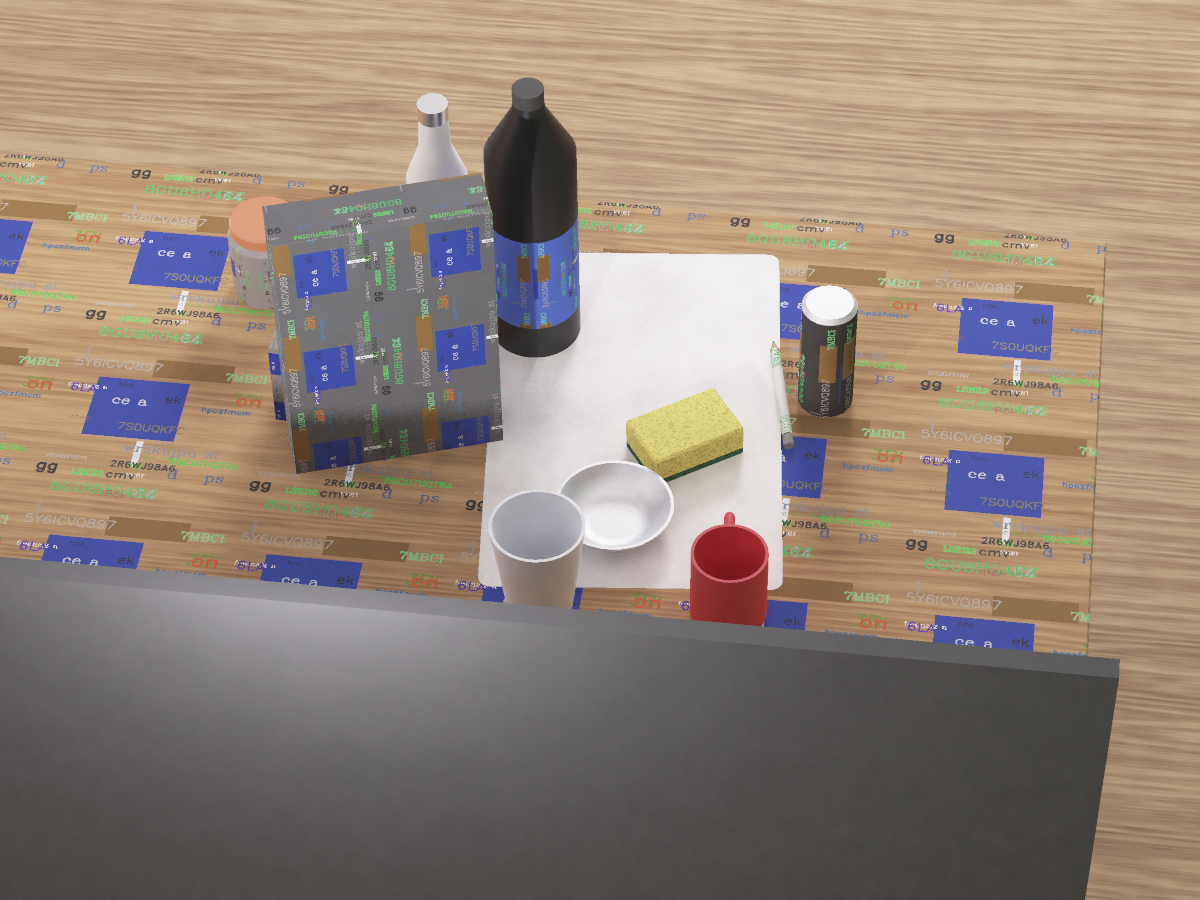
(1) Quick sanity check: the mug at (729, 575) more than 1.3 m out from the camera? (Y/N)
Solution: Y
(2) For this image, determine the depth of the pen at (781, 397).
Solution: roughly 3.36 m
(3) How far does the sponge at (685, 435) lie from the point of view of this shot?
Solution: roughly 3.30 m
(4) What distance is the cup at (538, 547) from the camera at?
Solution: roughly 3.20 m
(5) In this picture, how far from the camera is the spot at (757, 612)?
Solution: roughly 3.16 m
